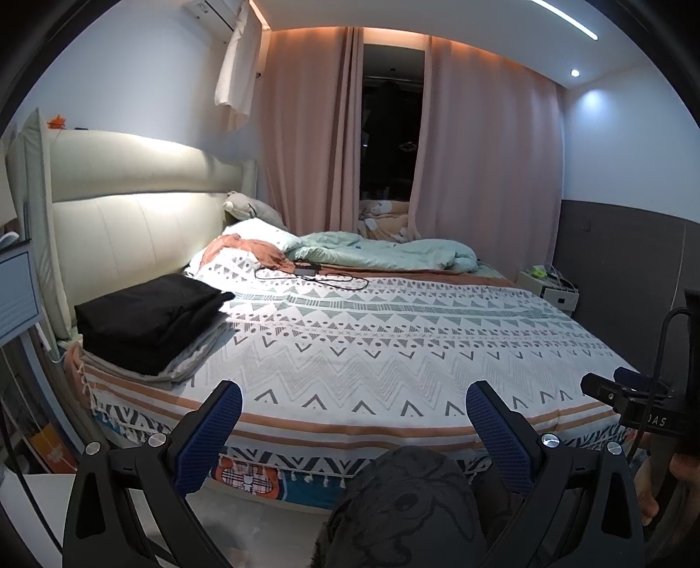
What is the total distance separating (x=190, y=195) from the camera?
111.9 centimetres

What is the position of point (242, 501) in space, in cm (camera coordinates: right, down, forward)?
(-29.7, 54.5, 54.9)

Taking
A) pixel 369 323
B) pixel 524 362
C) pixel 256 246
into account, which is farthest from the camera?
pixel 256 246

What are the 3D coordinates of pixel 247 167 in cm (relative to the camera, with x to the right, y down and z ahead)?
(-74.7, -98.9, 167.8)

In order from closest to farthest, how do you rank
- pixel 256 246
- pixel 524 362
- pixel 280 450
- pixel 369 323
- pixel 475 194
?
1. pixel 280 450
2. pixel 524 362
3. pixel 369 323
4. pixel 256 246
5. pixel 475 194

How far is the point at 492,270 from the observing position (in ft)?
5.321

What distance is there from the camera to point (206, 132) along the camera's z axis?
1224 mm

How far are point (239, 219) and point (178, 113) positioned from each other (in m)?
0.755

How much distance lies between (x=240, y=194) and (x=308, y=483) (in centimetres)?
150.4

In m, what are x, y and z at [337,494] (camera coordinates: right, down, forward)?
(-0.024, 0.362, 0.418)

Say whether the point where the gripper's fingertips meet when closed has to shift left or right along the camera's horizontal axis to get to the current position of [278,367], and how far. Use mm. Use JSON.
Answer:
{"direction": "left", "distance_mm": 144}

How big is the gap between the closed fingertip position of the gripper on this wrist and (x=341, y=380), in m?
0.378

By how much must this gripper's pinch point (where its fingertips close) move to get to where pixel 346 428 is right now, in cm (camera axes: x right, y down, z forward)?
(-0.6, 15.7, 25.1)

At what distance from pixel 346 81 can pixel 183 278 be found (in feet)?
5.837

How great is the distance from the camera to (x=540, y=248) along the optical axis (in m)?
1.778

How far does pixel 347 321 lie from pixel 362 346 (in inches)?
6.13

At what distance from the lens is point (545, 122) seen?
1397 millimetres

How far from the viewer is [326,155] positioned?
1.676 metres

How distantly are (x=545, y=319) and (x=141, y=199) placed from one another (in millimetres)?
1689

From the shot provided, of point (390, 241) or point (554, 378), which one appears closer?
point (554, 378)

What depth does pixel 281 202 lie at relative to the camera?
1.835m

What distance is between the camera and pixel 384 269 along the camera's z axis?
137.2 cm

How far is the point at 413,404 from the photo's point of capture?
1.429 feet

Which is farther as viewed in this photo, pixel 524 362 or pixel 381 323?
pixel 381 323

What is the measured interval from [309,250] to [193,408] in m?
1.149

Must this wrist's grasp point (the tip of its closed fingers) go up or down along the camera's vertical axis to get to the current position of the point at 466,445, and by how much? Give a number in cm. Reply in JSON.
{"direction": "down", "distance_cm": 20.0}
